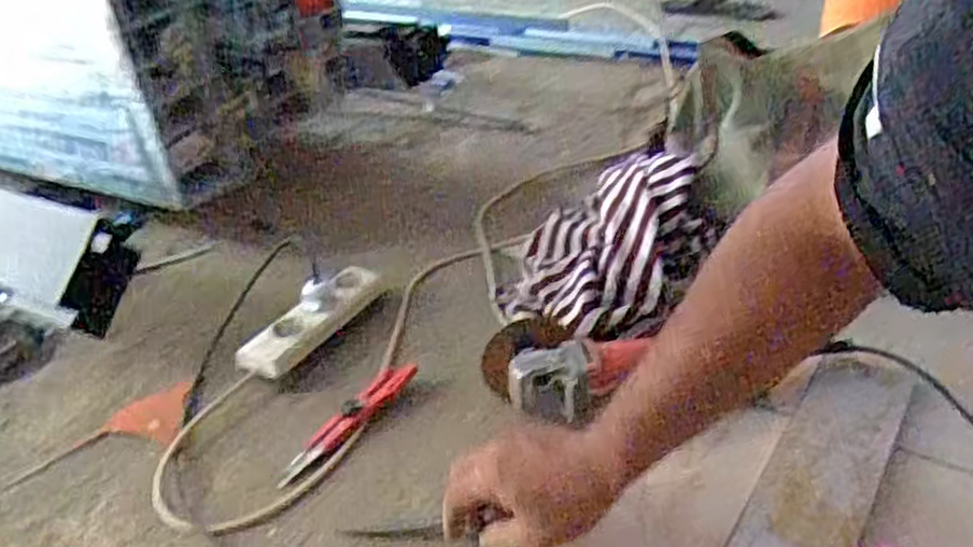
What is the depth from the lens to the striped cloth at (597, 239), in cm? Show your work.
Edges: (689, 156), (571, 334)
Real span across the view ~ 24.0 cm
Span in the image = sqrt((689 - 571)**2 + (334 - 156)**2) = 214 px
Focal length ~ 810 px
Depth = focal length * real span / span in the image = 810 * 24.0 / 214 = 90.8 cm
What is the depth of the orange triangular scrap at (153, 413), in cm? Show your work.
Edges: (105, 424), (182, 424)
Real span across the view ~ 7.7 cm
Span in the image = 182 - 105 = 77 px
Depth = focal length * real span / span in the image = 810 * 7.7 / 77 = 81.0 cm
